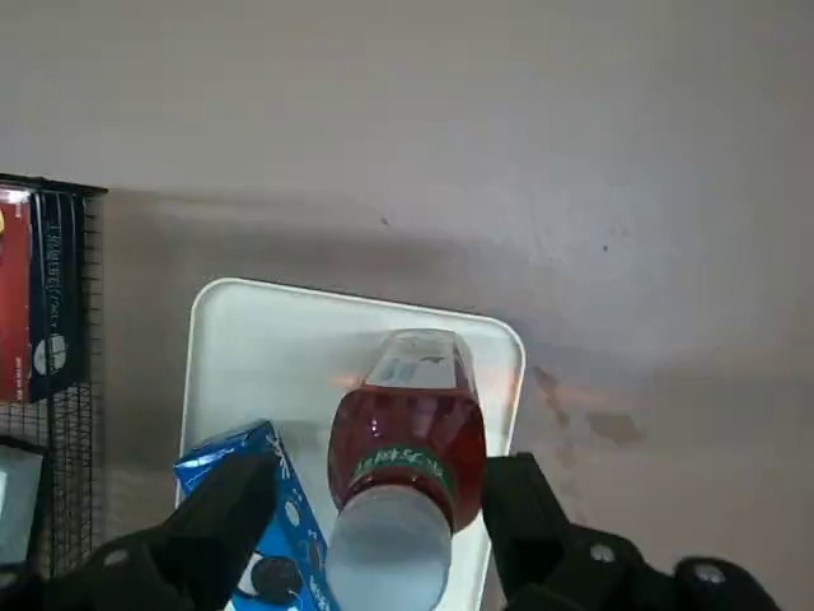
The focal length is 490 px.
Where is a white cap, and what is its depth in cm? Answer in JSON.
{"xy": [388, 560], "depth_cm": 15.0}
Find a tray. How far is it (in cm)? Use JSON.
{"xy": [277, 350], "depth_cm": 40.2}
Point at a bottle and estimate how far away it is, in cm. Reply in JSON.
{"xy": [408, 439], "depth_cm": 19.9}
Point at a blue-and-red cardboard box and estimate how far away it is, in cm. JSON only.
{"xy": [284, 575], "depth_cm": 36.4}
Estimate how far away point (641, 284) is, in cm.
37.6
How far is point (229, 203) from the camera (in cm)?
39.0
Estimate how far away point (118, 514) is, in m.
0.433
